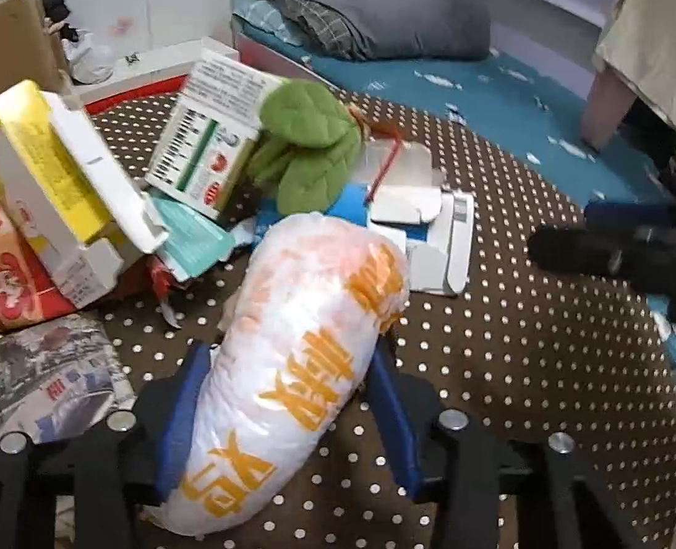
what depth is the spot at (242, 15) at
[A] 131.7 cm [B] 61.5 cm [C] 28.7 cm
A

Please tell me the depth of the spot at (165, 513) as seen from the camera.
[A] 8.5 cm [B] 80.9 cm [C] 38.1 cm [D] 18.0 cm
A

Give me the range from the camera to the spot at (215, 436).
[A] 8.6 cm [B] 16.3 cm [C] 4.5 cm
A

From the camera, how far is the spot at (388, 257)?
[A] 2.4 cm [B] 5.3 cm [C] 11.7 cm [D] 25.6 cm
C

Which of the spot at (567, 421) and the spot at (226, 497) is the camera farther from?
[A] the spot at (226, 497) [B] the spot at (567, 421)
B

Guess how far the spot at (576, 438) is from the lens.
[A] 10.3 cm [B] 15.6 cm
B

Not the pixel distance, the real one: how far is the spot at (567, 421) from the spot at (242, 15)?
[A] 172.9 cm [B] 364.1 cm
A

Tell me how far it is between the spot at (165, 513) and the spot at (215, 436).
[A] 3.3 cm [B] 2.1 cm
A

